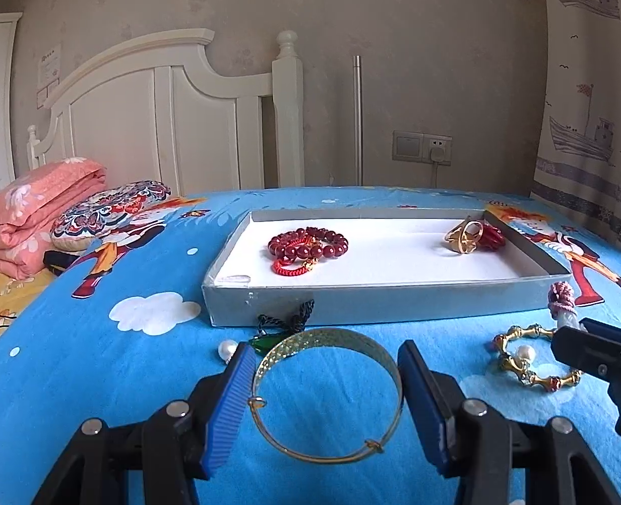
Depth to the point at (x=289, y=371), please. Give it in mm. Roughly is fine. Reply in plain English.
Maybe 174 mm.
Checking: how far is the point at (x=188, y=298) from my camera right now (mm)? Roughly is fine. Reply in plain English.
I'd estimate 249 mm.
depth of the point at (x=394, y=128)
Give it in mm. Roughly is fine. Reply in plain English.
Maybe 835 mm.
